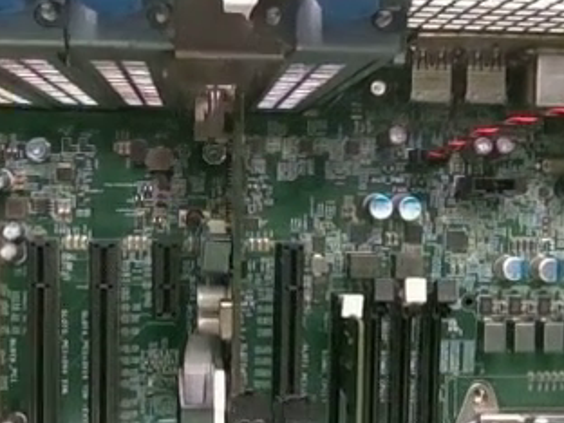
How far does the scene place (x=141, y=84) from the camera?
0.574 feet

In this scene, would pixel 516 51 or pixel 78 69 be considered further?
pixel 516 51

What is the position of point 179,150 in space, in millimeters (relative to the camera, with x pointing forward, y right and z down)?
(236, -34, -20)

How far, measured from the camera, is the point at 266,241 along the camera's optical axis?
0.788 feet

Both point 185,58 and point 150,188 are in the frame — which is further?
point 150,188

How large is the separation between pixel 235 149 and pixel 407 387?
100mm

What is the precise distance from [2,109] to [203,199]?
73 mm

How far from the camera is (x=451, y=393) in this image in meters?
0.249

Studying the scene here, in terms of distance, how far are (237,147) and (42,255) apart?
7.2cm

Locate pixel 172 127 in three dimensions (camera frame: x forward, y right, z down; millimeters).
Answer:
(236, -37, -28)

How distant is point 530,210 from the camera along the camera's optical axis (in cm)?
25.0

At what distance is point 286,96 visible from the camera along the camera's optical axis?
0.199 m

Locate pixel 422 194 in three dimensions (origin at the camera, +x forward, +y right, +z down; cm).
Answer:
(24.6, 4.7, -0.6)

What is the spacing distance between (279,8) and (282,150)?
0.367ft

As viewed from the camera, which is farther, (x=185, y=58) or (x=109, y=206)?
(x=109, y=206)

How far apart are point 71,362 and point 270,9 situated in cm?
15.2

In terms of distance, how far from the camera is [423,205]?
0.806 feet

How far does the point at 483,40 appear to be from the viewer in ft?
0.707

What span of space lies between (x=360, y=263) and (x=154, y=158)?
0.077 metres

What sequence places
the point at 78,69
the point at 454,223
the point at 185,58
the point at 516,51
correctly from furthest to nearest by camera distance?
the point at 454,223, the point at 516,51, the point at 78,69, the point at 185,58

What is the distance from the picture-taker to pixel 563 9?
183 millimetres

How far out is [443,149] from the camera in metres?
0.222

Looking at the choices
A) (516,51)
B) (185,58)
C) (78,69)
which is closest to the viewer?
(185,58)
